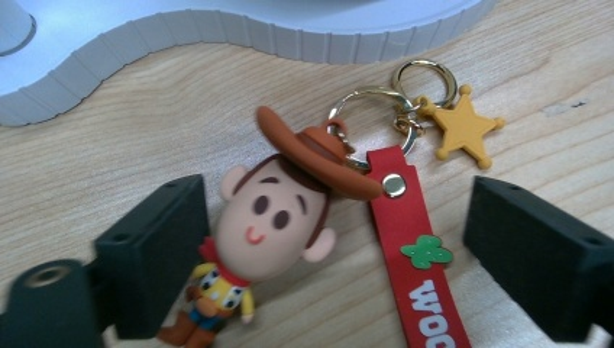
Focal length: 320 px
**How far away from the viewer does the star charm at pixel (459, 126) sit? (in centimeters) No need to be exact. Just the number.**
11

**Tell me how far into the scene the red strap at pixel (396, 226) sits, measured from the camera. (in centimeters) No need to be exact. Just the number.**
10

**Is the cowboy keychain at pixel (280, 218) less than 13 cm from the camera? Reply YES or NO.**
YES

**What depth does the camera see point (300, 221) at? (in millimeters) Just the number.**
81

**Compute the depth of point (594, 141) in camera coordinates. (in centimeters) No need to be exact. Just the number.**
11

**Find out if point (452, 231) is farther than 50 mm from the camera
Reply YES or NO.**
YES

